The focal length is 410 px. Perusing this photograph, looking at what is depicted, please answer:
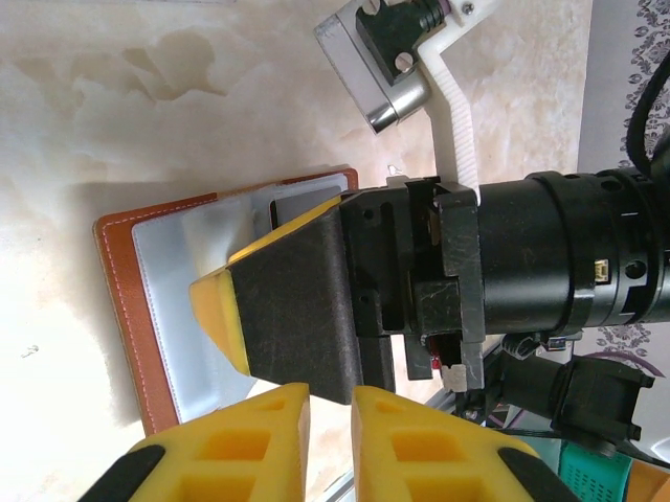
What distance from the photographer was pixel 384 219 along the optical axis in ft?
0.395

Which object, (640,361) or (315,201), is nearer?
(315,201)

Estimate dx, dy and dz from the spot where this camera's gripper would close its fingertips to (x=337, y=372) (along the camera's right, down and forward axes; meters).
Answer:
(0.002, 0.002, 0.031)

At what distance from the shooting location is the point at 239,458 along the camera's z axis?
0.238 feet

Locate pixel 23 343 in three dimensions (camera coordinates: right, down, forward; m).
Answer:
(-0.113, 0.033, 0.152)

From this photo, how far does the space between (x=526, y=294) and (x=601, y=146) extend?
60.0 centimetres

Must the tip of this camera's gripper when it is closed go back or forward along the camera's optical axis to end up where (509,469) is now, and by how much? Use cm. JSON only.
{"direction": "back", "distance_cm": 3.6}

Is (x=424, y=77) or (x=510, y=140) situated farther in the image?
(x=510, y=140)

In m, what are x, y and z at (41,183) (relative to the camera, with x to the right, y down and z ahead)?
(-0.104, -0.026, 0.148)

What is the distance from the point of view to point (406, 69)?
0.410 feet

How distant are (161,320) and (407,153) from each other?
0.208 m

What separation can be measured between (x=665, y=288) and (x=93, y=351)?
209mm

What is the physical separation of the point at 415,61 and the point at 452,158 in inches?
1.26

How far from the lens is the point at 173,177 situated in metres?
0.182

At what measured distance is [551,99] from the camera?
1.581 feet

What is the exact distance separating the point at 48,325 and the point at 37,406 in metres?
0.032

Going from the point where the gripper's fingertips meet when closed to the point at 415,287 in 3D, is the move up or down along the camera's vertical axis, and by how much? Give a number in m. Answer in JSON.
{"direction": "up", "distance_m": 0.025}

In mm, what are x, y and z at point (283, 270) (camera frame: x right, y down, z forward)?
(-13, 5, 122)

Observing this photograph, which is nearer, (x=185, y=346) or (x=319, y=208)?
(x=319, y=208)

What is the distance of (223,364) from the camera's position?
0.640 feet

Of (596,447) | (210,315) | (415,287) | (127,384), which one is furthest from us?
(596,447)

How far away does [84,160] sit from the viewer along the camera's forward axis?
0.156 metres

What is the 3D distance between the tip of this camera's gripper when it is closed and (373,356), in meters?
0.038

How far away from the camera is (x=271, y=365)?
130 millimetres

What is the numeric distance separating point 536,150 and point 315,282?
1.473 feet

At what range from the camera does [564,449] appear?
681mm

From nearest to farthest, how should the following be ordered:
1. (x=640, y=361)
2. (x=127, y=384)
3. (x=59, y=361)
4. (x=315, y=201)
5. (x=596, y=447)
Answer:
(x=59, y=361)
(x=127, y=384)
(x=315, y=201)
(x=596, y=447)
(x=640, y=361)
